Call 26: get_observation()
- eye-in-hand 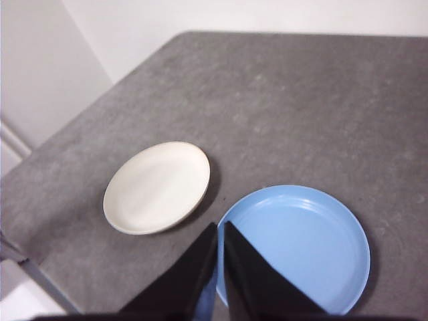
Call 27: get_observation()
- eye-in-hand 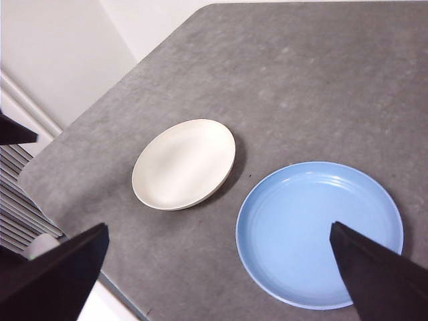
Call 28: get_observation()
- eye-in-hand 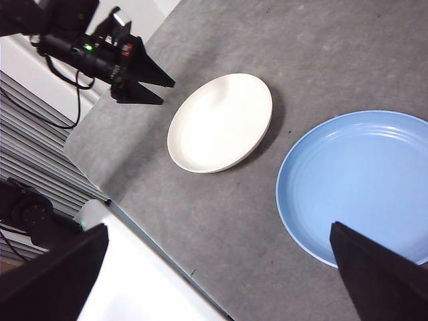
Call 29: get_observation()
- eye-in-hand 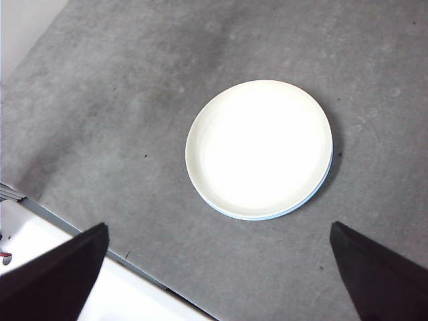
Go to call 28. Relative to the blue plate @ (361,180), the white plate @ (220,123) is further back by 0.167 metres.
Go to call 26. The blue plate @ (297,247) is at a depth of 0.403 metres.
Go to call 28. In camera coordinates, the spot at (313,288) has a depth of 0.337 metres.
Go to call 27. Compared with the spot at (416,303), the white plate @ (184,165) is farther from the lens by 0.482 metres.
